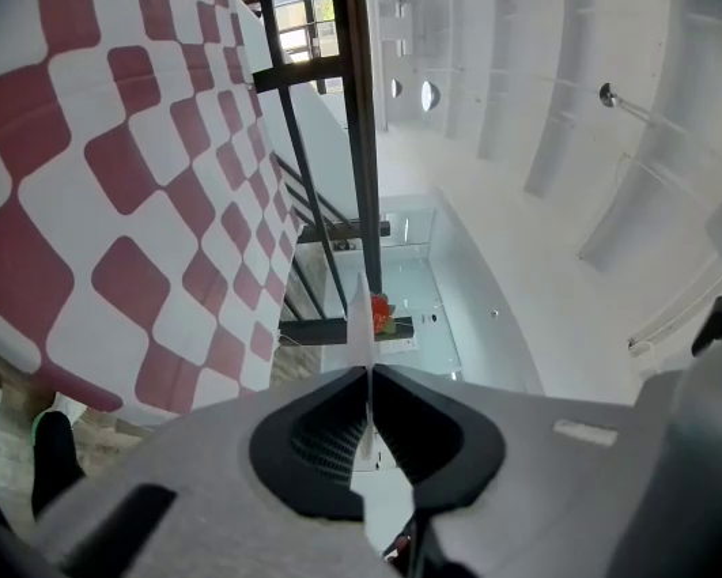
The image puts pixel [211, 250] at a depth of two hundred eighty-four millimetres.
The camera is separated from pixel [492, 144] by three thousand two hundred twenty-eight millimetres.
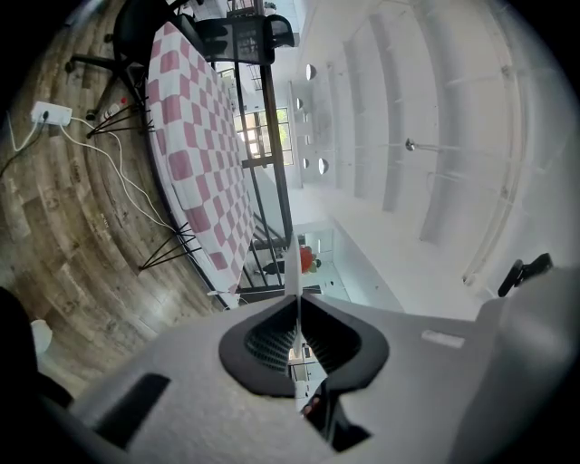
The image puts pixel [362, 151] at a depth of three thousand nine hundred sixty-nine millimetres.
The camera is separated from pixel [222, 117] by five hundred ninety-five millimetres.
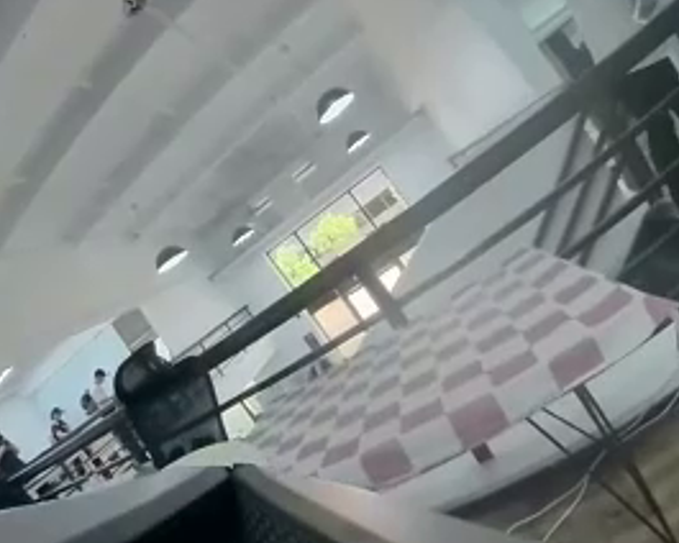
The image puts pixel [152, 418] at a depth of one thousand four hundred seventeen millimetres.
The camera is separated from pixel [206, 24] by three thousand eight hundred eleven millimetres.
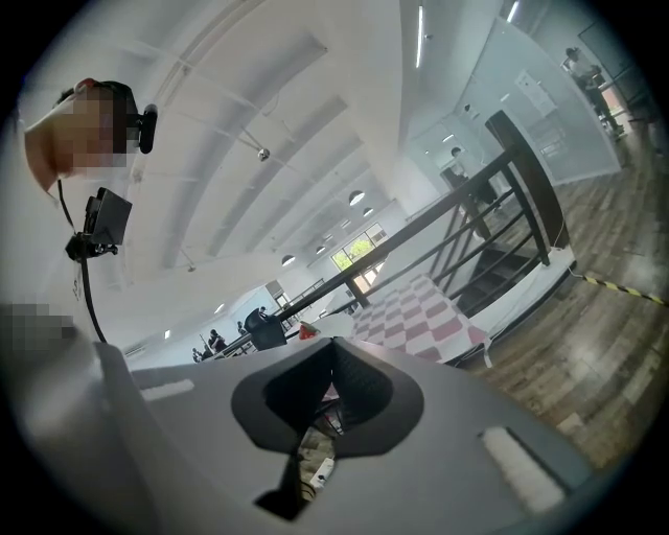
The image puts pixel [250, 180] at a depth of three thousand four hundred forty millimetres.
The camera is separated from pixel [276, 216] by five thousand three hundred eighty-six millimetres.
